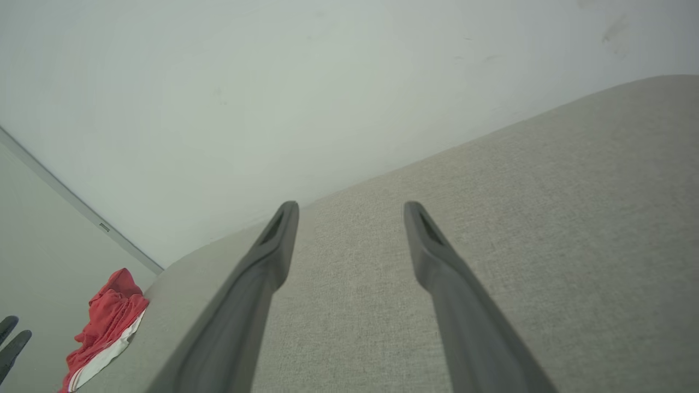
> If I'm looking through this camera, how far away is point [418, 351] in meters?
0.205
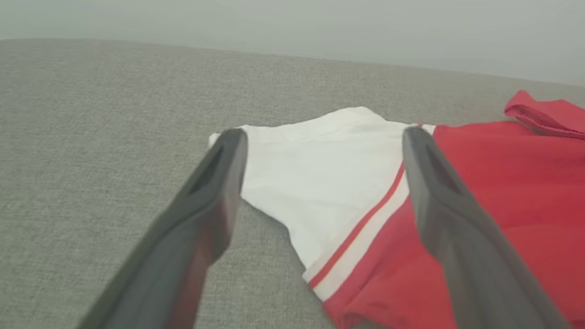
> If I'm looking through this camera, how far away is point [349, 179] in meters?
0.262
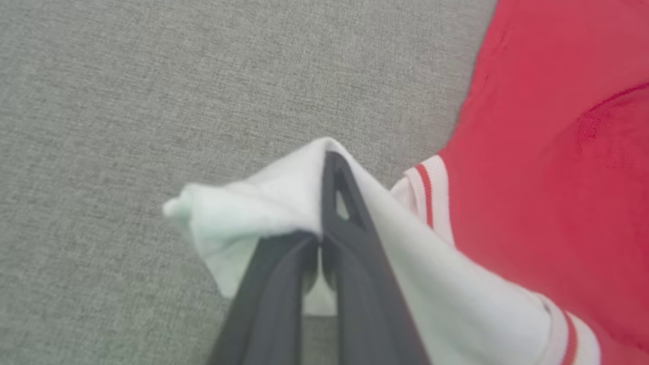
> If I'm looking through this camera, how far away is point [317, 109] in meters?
0.189
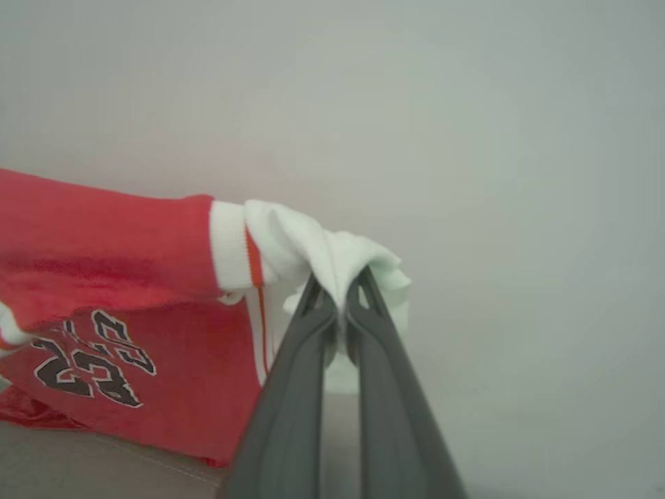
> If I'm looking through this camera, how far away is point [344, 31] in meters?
0.216
